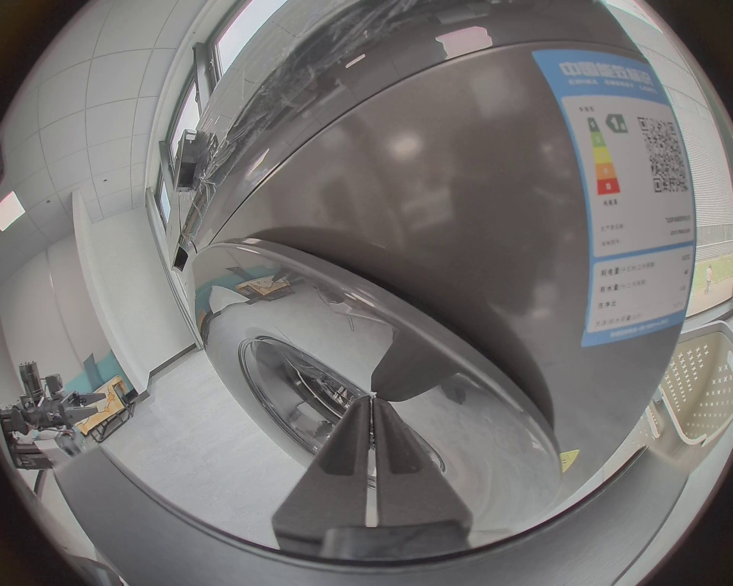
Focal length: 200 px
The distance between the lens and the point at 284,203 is 3.5 in.
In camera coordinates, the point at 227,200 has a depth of 4.2 in.
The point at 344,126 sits 2.4 in from the camera.
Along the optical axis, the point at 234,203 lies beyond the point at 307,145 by 1.4 in.
